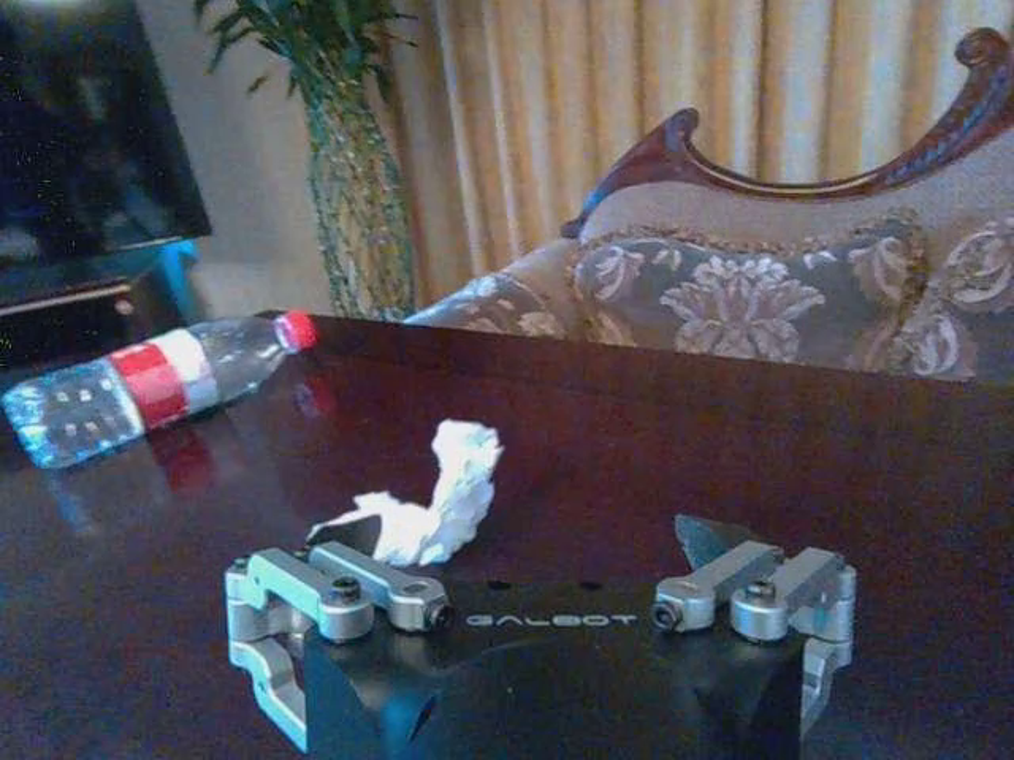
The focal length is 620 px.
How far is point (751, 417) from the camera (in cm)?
36.3
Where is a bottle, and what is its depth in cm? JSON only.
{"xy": [89, 407], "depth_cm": 41.7}
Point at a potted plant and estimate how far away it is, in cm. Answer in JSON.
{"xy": [328, 40], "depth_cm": 174.9}
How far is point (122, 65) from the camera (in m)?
1.905
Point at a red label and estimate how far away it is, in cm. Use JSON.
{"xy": [143, 364], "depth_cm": 43.2}
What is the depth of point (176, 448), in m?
0.424
